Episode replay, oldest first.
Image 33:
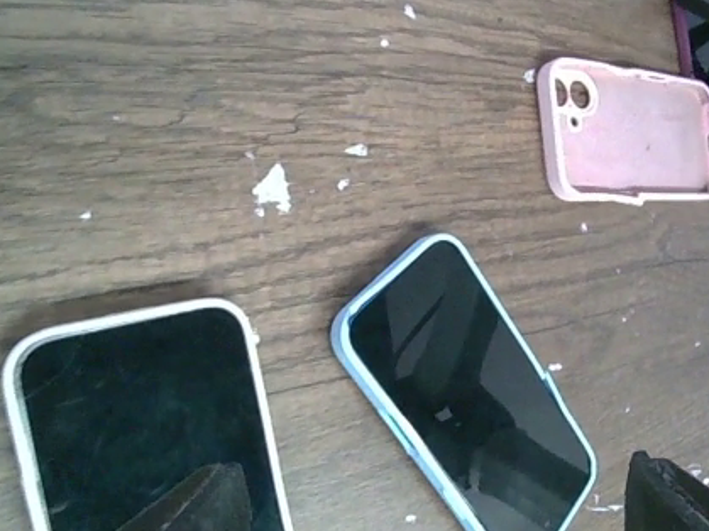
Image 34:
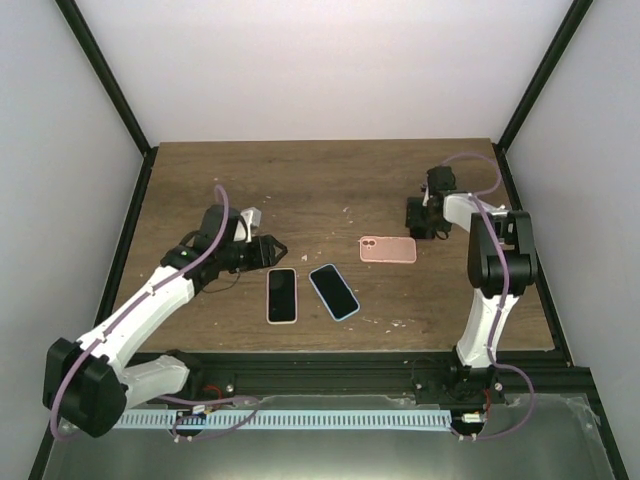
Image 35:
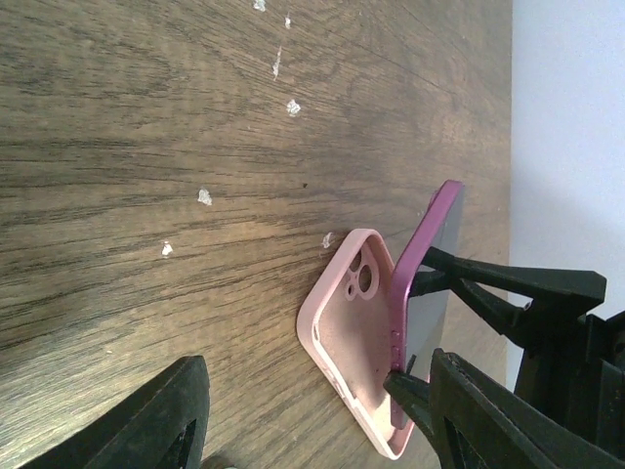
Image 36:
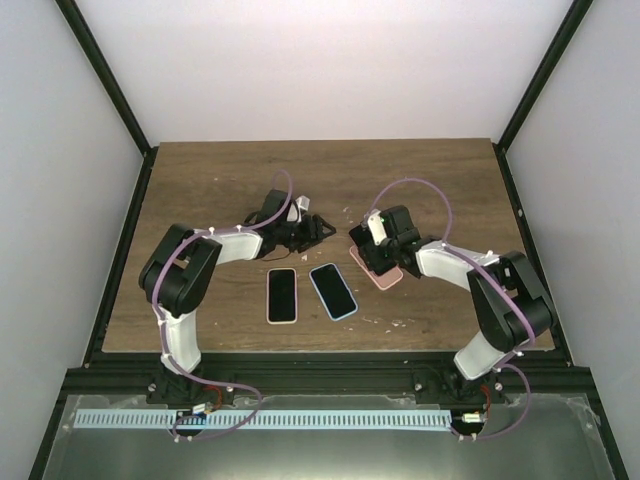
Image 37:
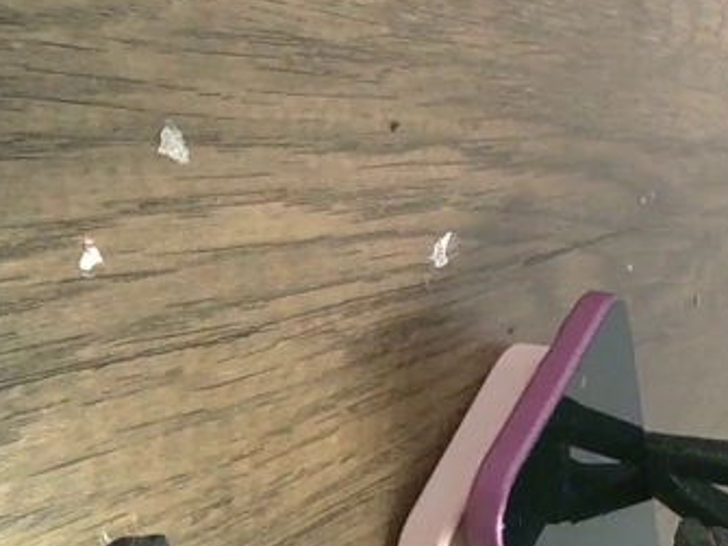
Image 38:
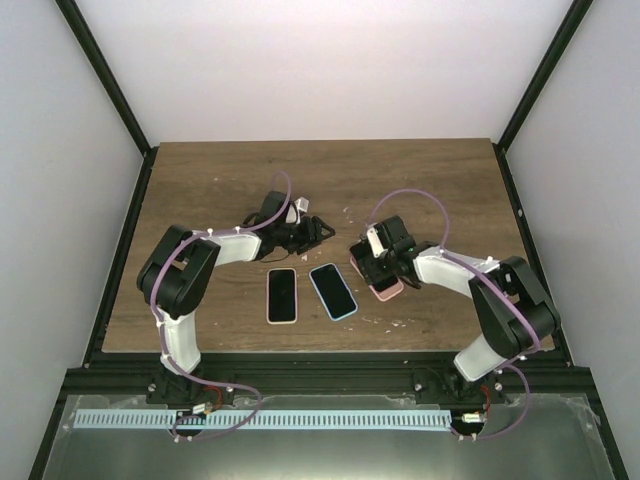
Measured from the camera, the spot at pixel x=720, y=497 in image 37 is 9.2 inches away.
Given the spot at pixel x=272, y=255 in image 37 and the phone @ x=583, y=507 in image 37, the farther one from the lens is the phone @ x=583, y=507 in image 37.
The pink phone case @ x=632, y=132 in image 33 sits 14.7 inches from the camera.
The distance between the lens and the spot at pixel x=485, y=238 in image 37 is 8.3 inches.
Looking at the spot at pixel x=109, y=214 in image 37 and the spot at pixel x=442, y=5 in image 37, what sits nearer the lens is the spot at pixel x=109, y=214 in image 37.
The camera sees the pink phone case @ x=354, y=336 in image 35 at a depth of 8.6 inches.
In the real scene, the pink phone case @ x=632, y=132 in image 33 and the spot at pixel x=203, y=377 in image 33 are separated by 11.1 inches, point to point.
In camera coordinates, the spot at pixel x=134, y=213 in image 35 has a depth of 4.5 inches.
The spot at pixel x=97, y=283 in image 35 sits 4.2 inches from the camera.
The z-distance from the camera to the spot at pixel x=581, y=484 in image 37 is 8.1 inches.
